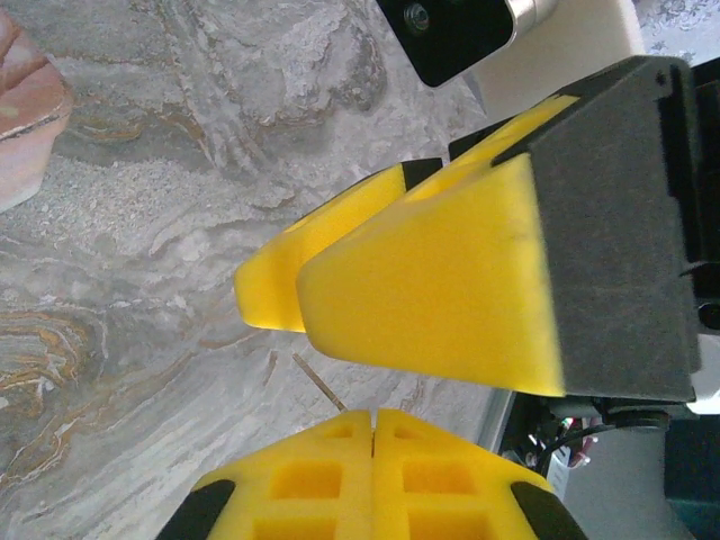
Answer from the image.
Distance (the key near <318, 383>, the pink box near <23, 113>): 22 cm
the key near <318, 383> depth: 31 cm
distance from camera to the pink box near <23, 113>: 16 cm
